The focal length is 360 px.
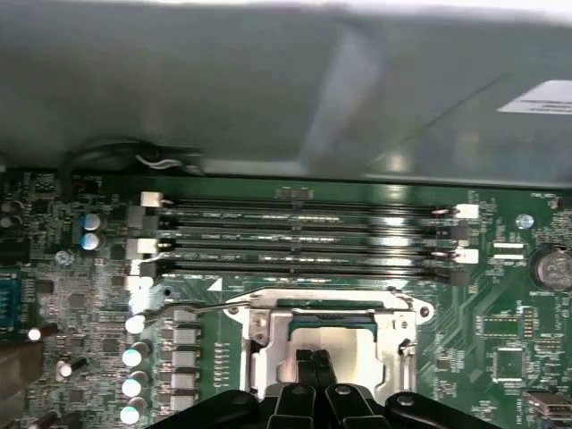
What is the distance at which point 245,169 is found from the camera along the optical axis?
17.1 cm

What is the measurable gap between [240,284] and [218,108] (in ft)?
0.320

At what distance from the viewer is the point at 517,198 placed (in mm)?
180

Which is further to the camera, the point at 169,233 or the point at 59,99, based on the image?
the point at 169,233

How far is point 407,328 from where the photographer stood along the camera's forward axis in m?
0.169

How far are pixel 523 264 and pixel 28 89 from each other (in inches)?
8.42

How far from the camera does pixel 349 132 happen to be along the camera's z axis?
0.344 ft

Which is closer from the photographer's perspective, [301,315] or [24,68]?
[24,68]

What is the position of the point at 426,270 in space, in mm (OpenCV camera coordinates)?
(70, 25, 173)

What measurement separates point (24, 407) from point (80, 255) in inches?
2.98

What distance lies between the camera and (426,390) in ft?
0.571

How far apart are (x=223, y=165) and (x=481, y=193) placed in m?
0.130

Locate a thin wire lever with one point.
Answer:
(188, 307)

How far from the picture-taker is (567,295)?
180 millimetres

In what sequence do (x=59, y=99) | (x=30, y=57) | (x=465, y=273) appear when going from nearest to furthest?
(x=30, y=57) < (x=59, y=99) < (x=465, y=273)

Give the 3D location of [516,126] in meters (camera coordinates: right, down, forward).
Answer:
(0.059, -0.024, 0.089)

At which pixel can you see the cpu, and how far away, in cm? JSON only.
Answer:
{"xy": [349, 343], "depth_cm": 16.5}

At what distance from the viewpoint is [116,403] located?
167mm

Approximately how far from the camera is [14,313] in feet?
0.537
